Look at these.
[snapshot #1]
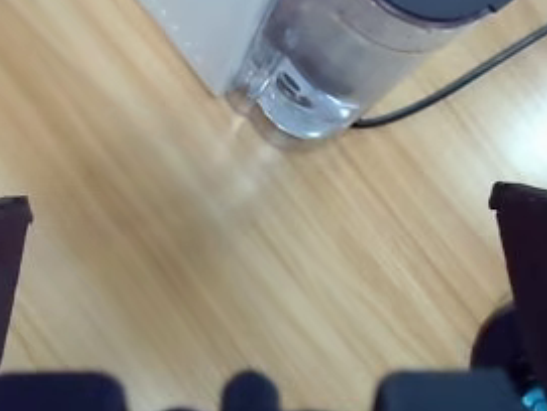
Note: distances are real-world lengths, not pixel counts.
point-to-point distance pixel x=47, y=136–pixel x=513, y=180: 321 mm
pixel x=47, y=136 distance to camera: 351 mm
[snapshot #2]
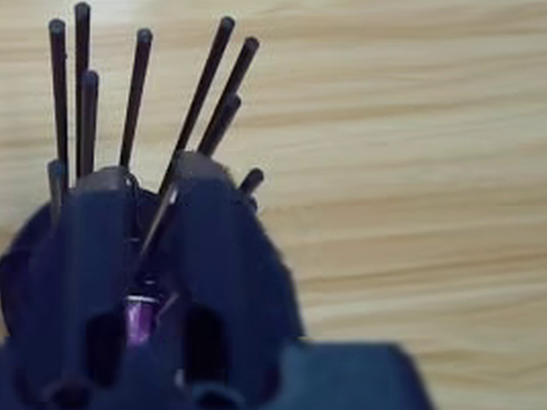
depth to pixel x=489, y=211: 399 mm
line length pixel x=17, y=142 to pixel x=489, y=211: 282 mm
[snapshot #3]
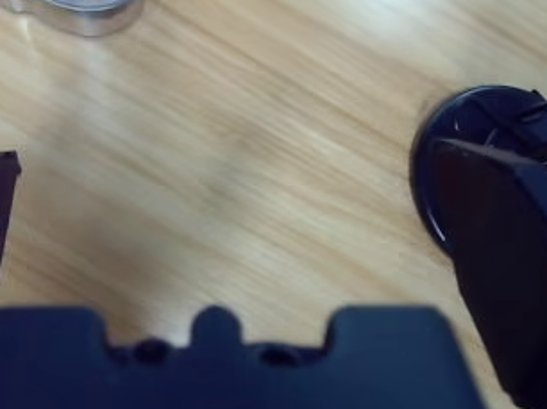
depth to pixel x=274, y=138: 274 mm
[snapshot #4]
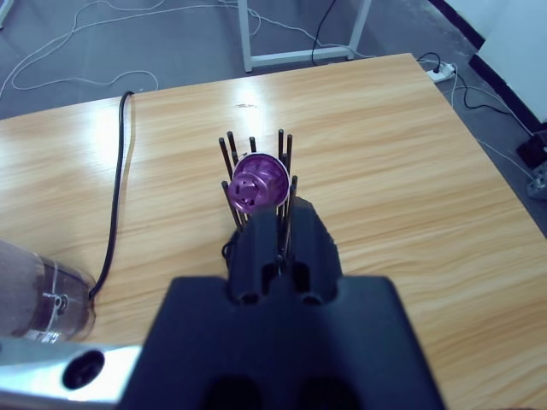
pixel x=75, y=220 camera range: 354 mm
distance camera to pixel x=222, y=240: 348 mm
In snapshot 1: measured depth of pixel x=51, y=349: 322 mm
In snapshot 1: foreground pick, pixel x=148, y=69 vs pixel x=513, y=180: pixel x=148, y=69
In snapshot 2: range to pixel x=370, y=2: 428 mm
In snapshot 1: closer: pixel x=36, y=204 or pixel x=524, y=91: pixel x=36, y=204
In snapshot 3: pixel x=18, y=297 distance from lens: 226 mm
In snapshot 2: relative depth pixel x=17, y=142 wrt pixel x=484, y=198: -83 mm
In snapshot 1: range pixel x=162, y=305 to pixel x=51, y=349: 66 mm
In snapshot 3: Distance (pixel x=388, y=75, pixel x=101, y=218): 174 mm
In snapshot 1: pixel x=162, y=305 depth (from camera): 346 mm
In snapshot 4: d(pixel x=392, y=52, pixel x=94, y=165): 2120 mm
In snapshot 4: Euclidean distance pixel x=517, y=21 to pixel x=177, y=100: 2115 mm
